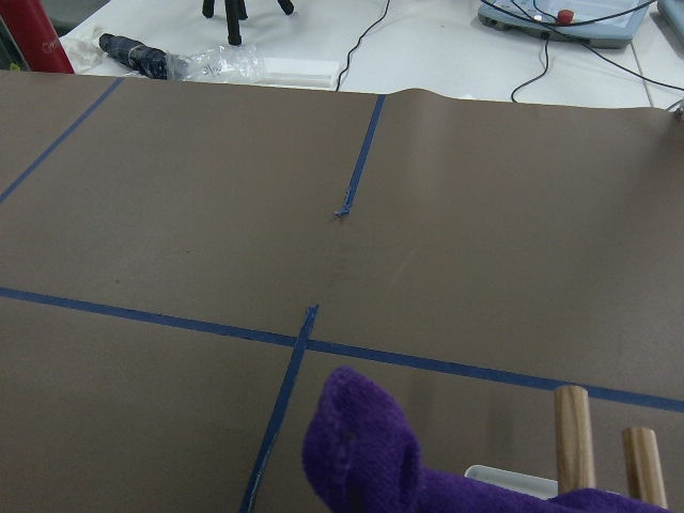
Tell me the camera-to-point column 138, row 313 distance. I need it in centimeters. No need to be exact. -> 45 cm.
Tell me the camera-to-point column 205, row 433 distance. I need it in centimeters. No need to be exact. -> 38 cm.
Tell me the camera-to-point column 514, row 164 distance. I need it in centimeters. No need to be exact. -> 56 cm.
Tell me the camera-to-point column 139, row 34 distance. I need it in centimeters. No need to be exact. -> 105 cm.
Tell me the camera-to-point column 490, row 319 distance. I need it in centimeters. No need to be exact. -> 43 cm.
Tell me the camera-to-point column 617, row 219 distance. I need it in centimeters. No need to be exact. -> 50 cm.
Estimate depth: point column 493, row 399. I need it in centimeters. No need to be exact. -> 38 cm.
